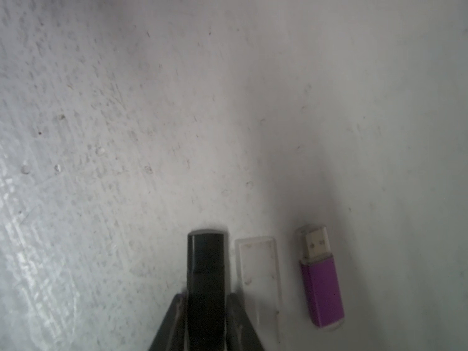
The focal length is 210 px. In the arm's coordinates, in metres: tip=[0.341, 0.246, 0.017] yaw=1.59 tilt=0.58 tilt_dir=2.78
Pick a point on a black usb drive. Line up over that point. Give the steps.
Black usb drive: pixel (205, 256)
Spot straight below the gripper: (207, 305)
Error right in the picture: about -0.002 m
Error up in the picture: about 0.020 m
Picture right, in the arm's axes = (cos(yaw), sin(yaw)) = (cos(1.59), sin(1.59)) = (-0.019, 1.000)
Picture up, in the arm's axes = (-sin(yaw), cos(yaw)) = (-1.000, -0.019)
Move = error right * picture right + error up * picture up = -0.002 * (-0.019, 1.000) + 0.020 * (-1.000, -0.019) = (-0.020, -0.002) m
New position = tip + move = (0.341, 0.246) + (-0.020, -0.002) = (0.321, 0.244) m
Length of the move = sqrt((-0.020)^2 + (-0.002)^2) = 0.02010 m
Already lined up (within 0.02 m)? 0.02010 >= 0.02, so no
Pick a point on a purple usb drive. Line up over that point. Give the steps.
Purple usb drive: pixel (322, 284)
Spot straight below the gripper: (207, 305)
Error right in the picture: about 0.061 m
Error up in the picture: about 0.004 m
Picture right, in the arm's axes = (cos(yaw), sin(yaw)) = (cos(1.59), sin(1.59)) = (-0.019, 1.000)
Picture up, in the arm's axes = (-sin(yaw), cos(yaw)) = (-1.000, -0.019)
Move = error right * picture right + error up * picture up = 0.061 * (-0.019, 1.000) + 0.004 * (-1.000, -0.019) = (-0.005, 0.061) m
New position = tip + move = (0.341, 0.246) + (-0.005, 0.061) = (0.336, 0.307) m
Length of the move = sqrt((-0.005)^2 + 0.061^2) = 0.061 m
Already lined up (within 0.02 m)? 0.061 >= 0.02, so no
